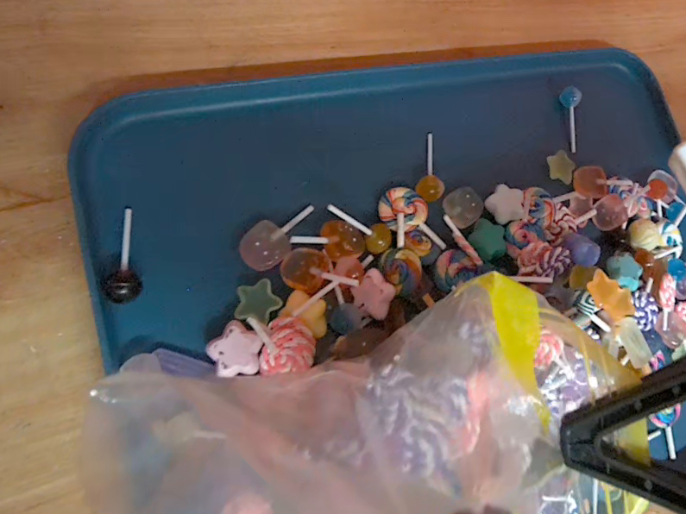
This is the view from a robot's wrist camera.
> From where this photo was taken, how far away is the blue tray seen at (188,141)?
31.1 cm
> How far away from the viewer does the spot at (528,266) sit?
32.5 cm
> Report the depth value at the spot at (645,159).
38.6 cm
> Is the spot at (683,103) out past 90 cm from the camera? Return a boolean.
false
